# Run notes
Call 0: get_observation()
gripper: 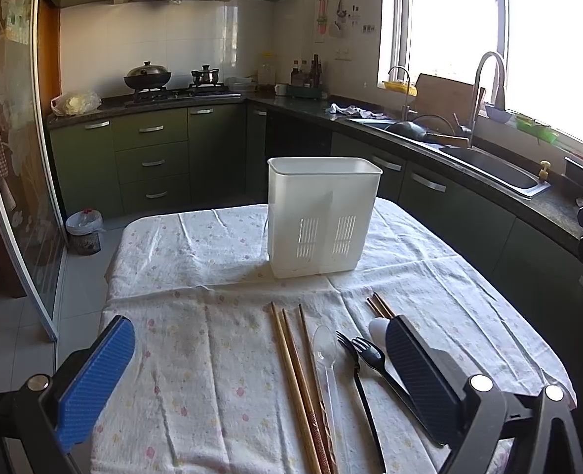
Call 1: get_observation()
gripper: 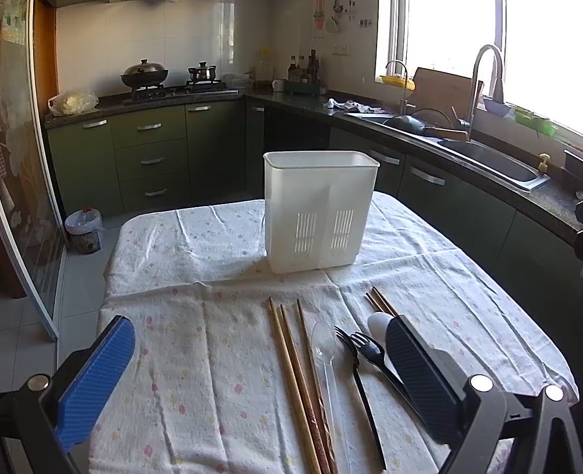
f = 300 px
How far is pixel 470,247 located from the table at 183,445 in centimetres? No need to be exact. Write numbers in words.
Eighty-four centimetres

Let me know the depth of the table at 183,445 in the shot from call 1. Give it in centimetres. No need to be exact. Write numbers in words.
Twenty-one centimetres

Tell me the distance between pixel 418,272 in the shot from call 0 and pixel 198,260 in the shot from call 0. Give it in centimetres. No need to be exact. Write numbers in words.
Thirty-five centimetres

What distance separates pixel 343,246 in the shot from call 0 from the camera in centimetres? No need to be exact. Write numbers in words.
Forty-three centimetres

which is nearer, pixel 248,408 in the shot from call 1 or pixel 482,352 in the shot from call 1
Pixel 248,408 in the shot from call 1

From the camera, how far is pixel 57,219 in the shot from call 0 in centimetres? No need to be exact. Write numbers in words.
One hundred forty-three centimetres

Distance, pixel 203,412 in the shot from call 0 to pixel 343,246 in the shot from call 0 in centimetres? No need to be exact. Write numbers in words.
Twenty-nine centimetres

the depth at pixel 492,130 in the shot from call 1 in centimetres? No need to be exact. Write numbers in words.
One hundred seven centimetres

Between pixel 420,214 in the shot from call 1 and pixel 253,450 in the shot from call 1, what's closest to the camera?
Pixel 253,450 in the shot from call 1

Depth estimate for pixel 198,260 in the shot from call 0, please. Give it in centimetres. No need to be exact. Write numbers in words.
Forty-five centimetres

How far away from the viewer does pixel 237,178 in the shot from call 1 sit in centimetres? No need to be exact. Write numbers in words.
Two hundred twelve centimetres

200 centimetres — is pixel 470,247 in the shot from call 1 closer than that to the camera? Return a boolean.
True

